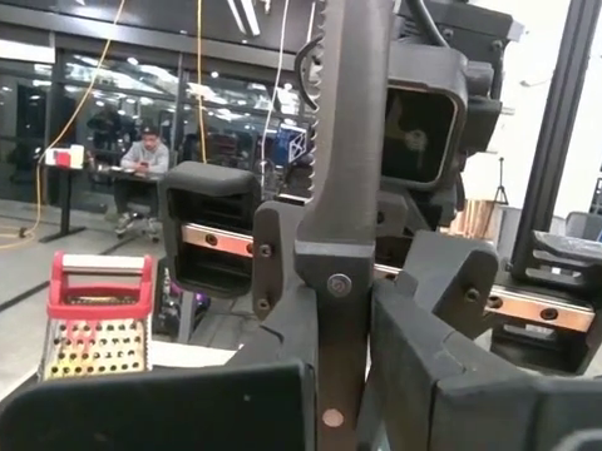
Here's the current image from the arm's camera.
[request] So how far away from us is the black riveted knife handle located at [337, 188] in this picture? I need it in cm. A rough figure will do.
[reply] 10 centimetres
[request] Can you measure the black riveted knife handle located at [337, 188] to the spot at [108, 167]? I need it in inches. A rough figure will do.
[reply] 174 inches
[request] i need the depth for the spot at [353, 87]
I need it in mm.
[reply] 93 millimetres
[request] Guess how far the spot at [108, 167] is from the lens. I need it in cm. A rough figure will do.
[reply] 405 centimetres
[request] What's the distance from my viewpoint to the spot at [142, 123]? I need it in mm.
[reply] 4488 millimetres
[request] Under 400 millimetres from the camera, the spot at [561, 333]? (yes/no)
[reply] Yes
